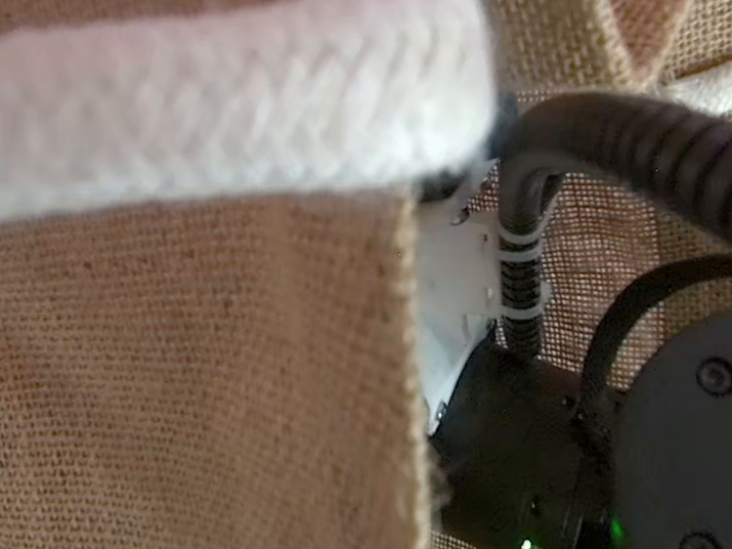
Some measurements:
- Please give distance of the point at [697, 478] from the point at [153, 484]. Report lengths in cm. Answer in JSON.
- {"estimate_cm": 10.3}
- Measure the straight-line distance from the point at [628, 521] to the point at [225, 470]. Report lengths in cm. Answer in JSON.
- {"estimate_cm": 7.5}
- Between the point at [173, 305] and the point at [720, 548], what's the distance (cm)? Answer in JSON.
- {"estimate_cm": 10.5}
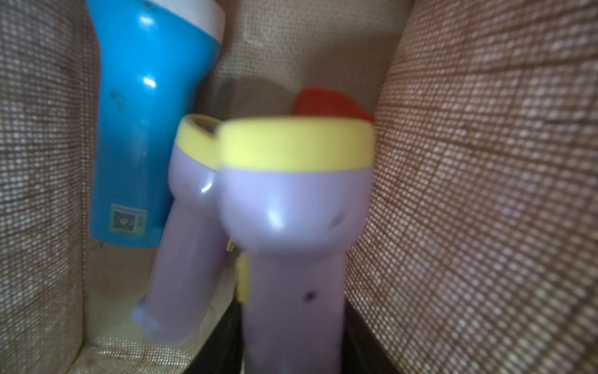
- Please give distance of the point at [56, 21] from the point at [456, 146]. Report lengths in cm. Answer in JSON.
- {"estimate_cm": 16.5}
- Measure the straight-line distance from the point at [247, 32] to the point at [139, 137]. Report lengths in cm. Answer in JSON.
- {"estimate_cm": 7.1}
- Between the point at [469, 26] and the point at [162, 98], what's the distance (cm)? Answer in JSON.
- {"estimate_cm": 11.9}
